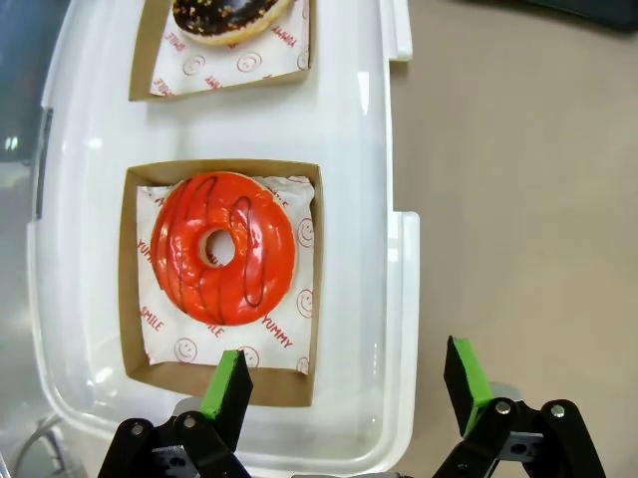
The donut near (x=264, y=250) appears at a camera distance of 19.8 cm.
The spot at (x=141, y=142) appears at a camera distance of 24.5 cm.
The spot at (x=299, y=307) appears at a camera distance of 22.7 cm.
The spot at (x=201, y=135) appears at a camera distance of 23.9 cm.
The spot at (x=344, y=339) appears at a camera distance of 22.5 cm.
The spot at (x=59, y=314) appears at a camera distance of 25.1 cm.
A string stretched from the donut near (x=264, y=250) to the spot at (x=613, y=105) would measure 30.1 cm.
The spot at (x=613, y=105) lies at roughly 21.2 cm from the camera.
